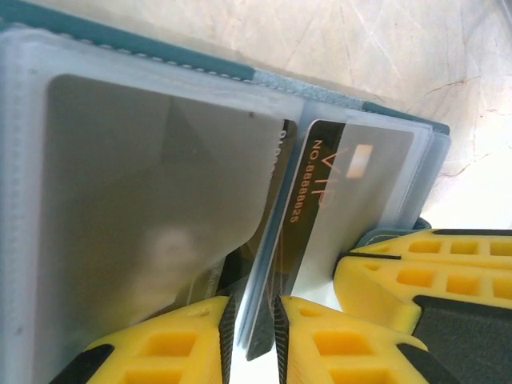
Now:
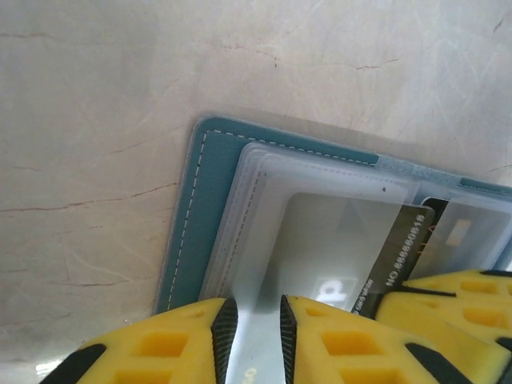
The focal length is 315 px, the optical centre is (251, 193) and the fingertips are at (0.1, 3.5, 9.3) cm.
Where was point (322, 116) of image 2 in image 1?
[157, 15]
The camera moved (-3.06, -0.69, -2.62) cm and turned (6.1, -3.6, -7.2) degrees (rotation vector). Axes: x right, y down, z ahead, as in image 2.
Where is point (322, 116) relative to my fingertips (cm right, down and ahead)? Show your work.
Match in image 1: (157, 15)
Lens distortion: small
Corrected for the turn = (157, 15) rotated by (-6.1, 3.6, 7.2) degrees = (202, 51)
Disparity in x = 202 - 322 = -120 px
Pixels from centre = 202 - 251 = -49 px
Depth = (focal length * move right - pixels from centre * move ahead) / disparity = (315 * (-3.06) - (-49) * (-2.62)) / (-120) = (-963.9 - 128.38) / (-120) = -1092.28 / (-120) = 9.1 cm
Right of the camera = (x - centre x) * depth / focal length = (322 - 251) * 9.1 / 315 = 2.1 cm
Down from the camera = (y - centre y) * depth / focal length = (116 - 193) * 9.1 / 315 = -2.2 cm
Offset = (right, down, depth) - fingertips = (2.1, -2.2, 9.1) - (0.1, 3.5, 9.3) = (2.0, -5.7, -0.2) cm
Is that point where the fingertips would close? no
